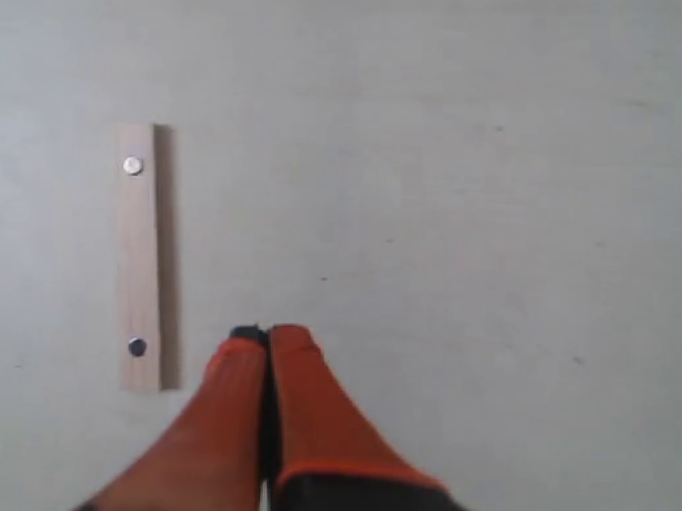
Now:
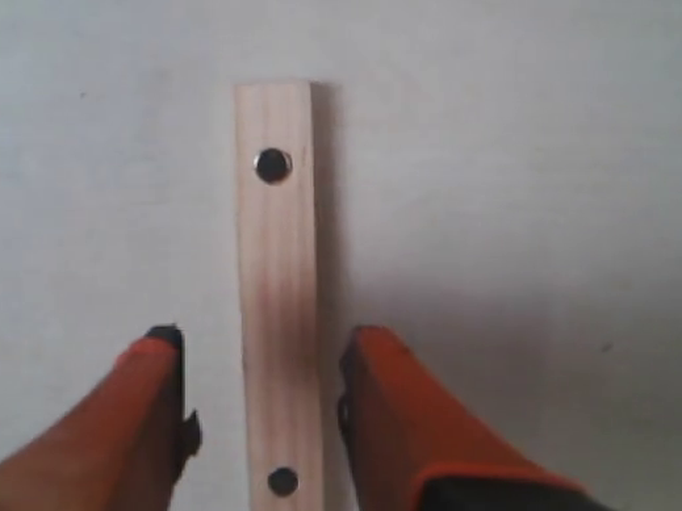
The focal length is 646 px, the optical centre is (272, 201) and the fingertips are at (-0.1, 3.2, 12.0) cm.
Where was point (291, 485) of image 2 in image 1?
[142, 350]
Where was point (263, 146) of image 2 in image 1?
[127, 157]
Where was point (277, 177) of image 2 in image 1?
[134, 174]
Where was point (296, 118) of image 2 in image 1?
[144, 142]
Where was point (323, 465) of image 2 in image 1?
[160, 344]
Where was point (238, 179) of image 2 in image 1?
[114, 174]
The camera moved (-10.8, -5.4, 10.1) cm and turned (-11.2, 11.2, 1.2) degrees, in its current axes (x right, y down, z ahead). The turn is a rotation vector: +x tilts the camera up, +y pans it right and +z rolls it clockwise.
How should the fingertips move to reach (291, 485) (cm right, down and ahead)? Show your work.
In image 1: (142, 350)
Lens distortion: small
Corrected for the turn = (142, 350) rotated by (11.2, -11.2, -1.2) degrees = (11, 230)
Disparity in x = 11 - 291 = -280 px
Pixels from centre = 11 - 272 = -261 px
Depth = (focal length * move right - pixels from centre * move ahead) / disparity = (646 * (-10.8) - (-261) * 10.1) / (-280) = (-6976.8 - (-2636.1)) / (-280) = -4340.7 / (-280) = 15.5 cm
Right of the camera = (x - centre x) * depth / focal length = (291 - 272) * 15.5 / 646 = 0.5 cm
Down from the camera = (y - centre y) * depth / focal length = (485 - 201) * 15.5 / 646 = 6.8 cm
From the fingertips = (right, down, depth) - fingertips = (0.5, 6.8, 15.5) - (-0.1, 3.2, 12.0) = (0.6, 3.6, 3.5) cm
Would closing now pinch that exact spot? no
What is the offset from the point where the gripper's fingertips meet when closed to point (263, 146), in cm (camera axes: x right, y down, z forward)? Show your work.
In image 1: (127, 157)
Lens distortion: small
Corrected for the turn = (127, 157) rotated by (11.2, -11.2, -1.2) degrees = (-24, 24)
Disparity in x = -24 - 263 = -287 px
Pixels from centre = -24 - 272 = -296 px
Depth = (focal length * move right - pixels from centre * move ahead) / disparity = (646 * (-10.8) - (-296) * 10.1) / (-287) = (-6976.8 - (-2989.6)) / (-287) = -3987.2 / (-287) = 13.9 cm
Right of the camera = (x - centre x) * depth / focal length = (263 - 272) * 13.9 / 646 = -0.2 cm
Down from the camera = (y - centre y) * depth / focal length = (146 - 201) * 13.9 / 646 = -1.2 cm
From the fingertips = (right, down, depth) - fingertips = (-0.2, -1.2, 13.9) - (-0.1, 3.2, 12.0) = (-0.1, -4.4, 1.9) cm
Would closing now pinch that exact spot? no
